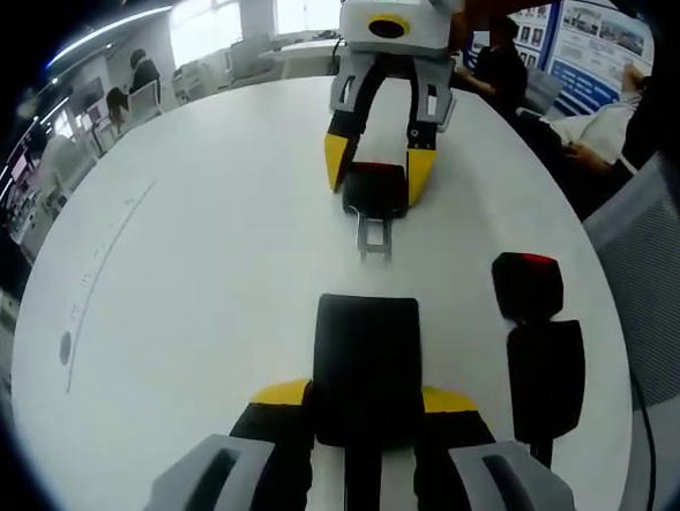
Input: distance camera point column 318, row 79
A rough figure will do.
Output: 52 centimeters, roughly.
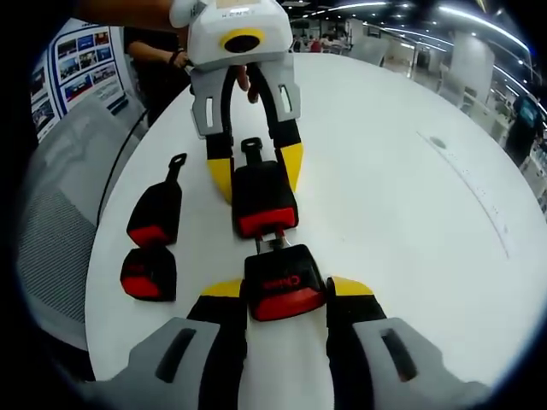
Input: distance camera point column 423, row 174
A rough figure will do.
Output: 18 centimeters, roughly.
